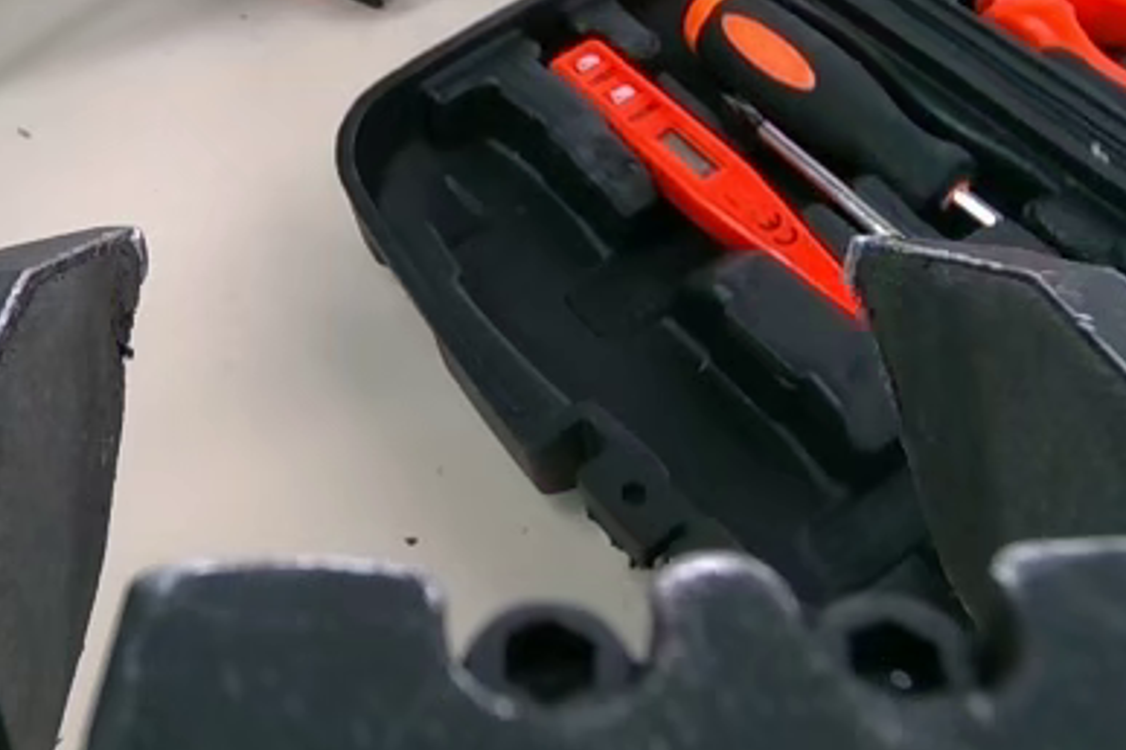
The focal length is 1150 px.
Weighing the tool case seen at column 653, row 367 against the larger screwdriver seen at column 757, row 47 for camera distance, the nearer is the tool case.
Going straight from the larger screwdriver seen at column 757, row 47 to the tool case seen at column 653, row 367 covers 9.1 centimetres.
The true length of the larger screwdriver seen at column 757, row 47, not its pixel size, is 9.3 centimetres.
